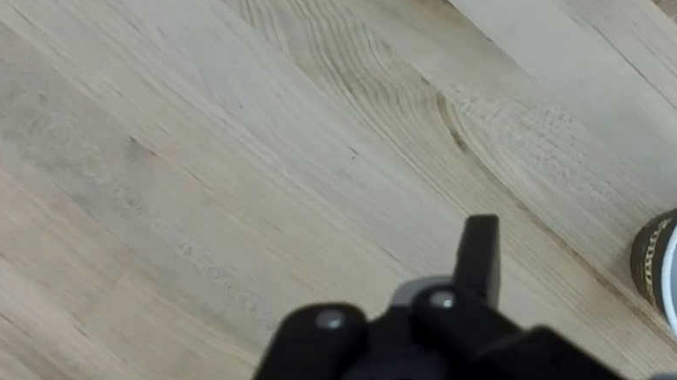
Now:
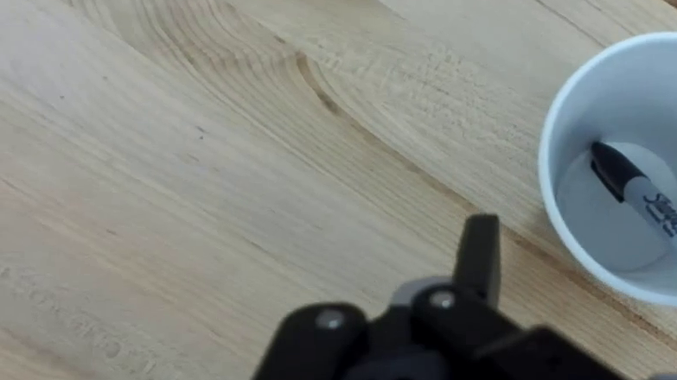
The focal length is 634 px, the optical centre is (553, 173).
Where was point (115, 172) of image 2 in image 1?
[281, 177]
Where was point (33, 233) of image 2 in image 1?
[212, 220]
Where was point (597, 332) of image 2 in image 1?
[650, 359]
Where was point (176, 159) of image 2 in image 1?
[332, 173]
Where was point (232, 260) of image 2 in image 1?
[370, 263]
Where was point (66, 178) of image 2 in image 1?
[241, 177]
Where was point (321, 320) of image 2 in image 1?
on the gripper
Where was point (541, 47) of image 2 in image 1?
[639, 117]
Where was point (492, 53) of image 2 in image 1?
[598, 117]
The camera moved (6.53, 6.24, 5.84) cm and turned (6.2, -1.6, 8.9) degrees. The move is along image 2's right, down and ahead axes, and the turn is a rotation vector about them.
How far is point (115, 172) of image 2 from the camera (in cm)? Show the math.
In image 1: (281, 177)
Lens distortion: small
With the camera's turn undone = (281, 177) rotated by (-6.2, 1.6, -8.9) degrees = (308, 286)
Parallax in x = 308 - 115 = 193 px
Pixels from centre = 308 - 553 = -245 px
Depth = (focal length × move right - pixels from centre × move ahead) / parallax = (634 × 6.53 - (-245) × 5.84) / 193 = (4140.02 - (-1430.8)) / 193 = 5570.82 / 193 = 28.9 cm
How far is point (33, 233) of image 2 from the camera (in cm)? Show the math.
In image 1: (212, 220)
Lens distortion: small
With the camera's turn undone = (212, 220) rotated by (-6.2, 1.6, -8.9) degrees = (245, 340)
Parallax in x = 245 - 33 = 212 px
Pixels from centre = 245 - 553 = -308 px
Depth = (focal length × move right - pixels from centre × move ahead) / parallax = (634 × 6.53 - (-308) × 5.84) / 212 = (4140.02 - (-1798.72)) / 212 = 5938.74 / 212 = 28.0 cm
